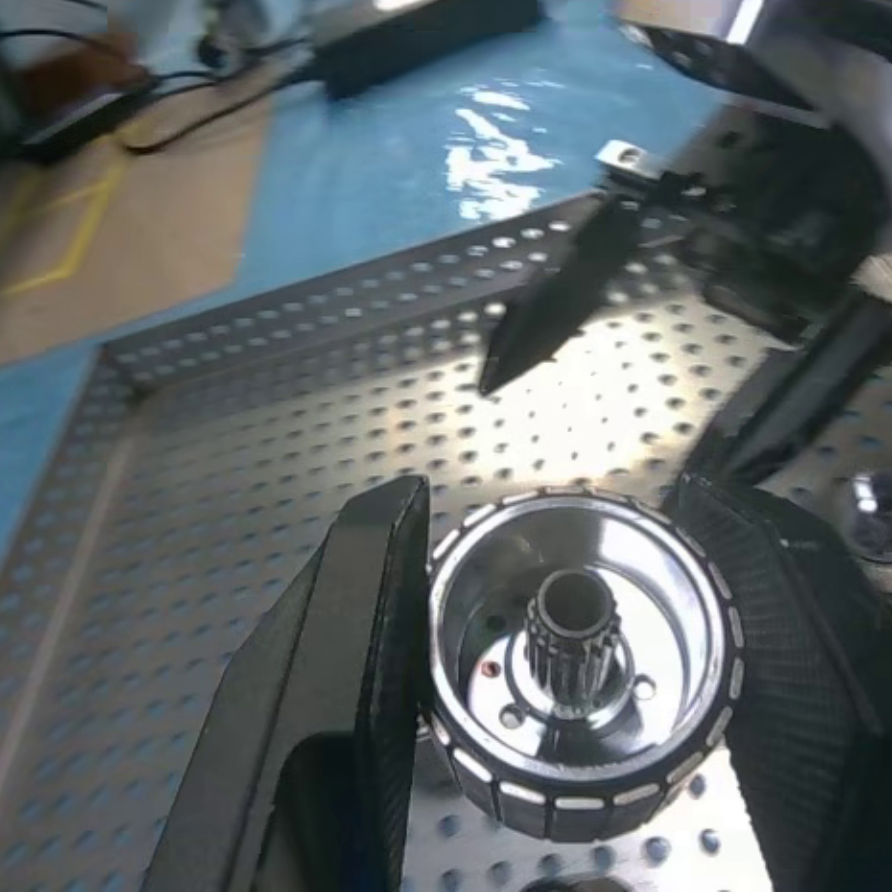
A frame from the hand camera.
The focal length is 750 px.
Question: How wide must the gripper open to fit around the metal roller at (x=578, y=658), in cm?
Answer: 3.4 centimeters.

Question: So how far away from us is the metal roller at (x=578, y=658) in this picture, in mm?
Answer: 80 millimeters.

